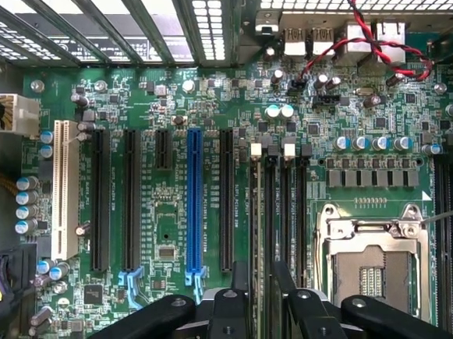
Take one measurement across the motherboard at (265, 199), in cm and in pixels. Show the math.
Physical size ~ 26.8 cm
Edge pixels: (23, 199), (433, 199)
Apparent size = 433 - 23 = 410 px
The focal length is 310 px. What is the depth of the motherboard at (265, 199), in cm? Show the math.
Depth = focal length * physical size / apparent size = 310 * 26.8 / 410 = 20.3 cm
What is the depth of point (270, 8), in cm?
17.1
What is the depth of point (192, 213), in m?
0.196
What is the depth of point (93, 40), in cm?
20.5
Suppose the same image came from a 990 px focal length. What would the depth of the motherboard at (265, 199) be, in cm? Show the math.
Depth = focal length * physical size / apparent size = 990 * 26.8 / 410 = 64.7 cm
